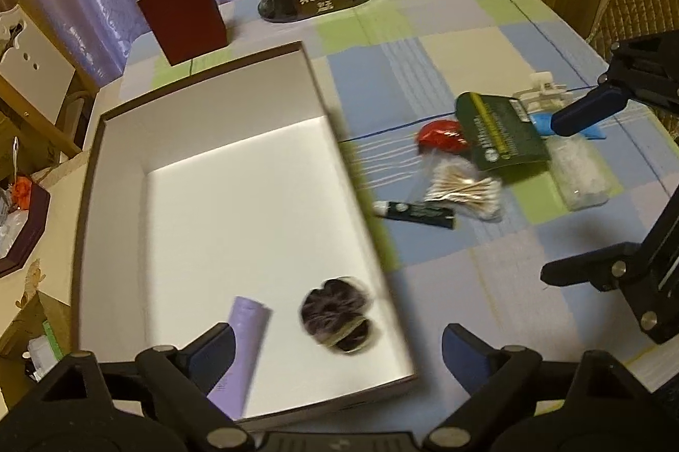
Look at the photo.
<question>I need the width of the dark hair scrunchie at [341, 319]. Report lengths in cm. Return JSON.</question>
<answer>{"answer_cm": 6.4}</answer>
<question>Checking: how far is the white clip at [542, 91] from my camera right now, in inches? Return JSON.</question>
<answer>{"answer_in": 15.4}</answer>
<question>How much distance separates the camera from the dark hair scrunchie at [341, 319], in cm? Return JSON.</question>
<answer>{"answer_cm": 29.7}</answer>
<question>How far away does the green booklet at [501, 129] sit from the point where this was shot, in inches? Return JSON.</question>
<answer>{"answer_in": 14.2}</answer>
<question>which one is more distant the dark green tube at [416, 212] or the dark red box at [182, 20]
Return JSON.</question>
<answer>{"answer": "dark red box"}</answer>
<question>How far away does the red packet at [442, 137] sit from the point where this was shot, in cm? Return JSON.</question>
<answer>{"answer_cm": 38.7}</answer>
